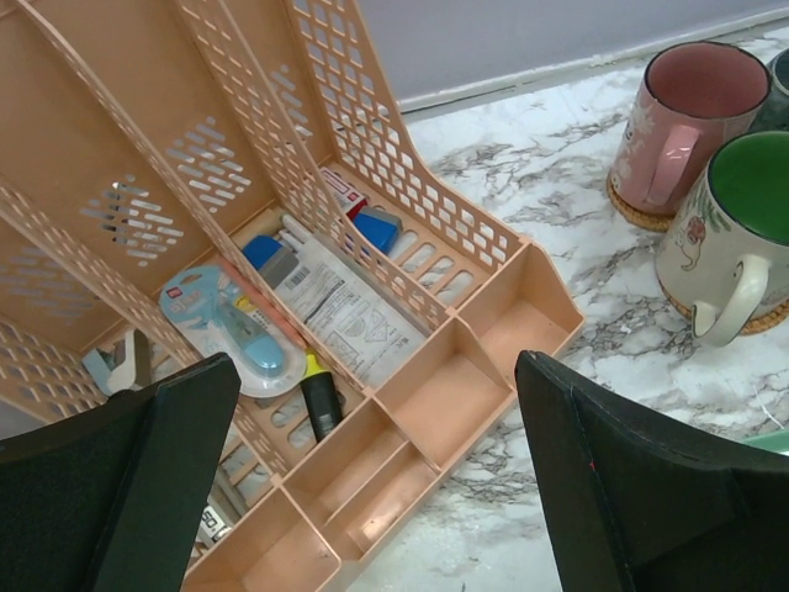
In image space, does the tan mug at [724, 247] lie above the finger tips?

yes

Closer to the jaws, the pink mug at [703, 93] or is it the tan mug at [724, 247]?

tan mug

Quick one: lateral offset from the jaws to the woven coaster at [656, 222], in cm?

right by 24.8

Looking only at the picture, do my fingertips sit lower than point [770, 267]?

yes

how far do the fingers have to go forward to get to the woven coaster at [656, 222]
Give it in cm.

25.9

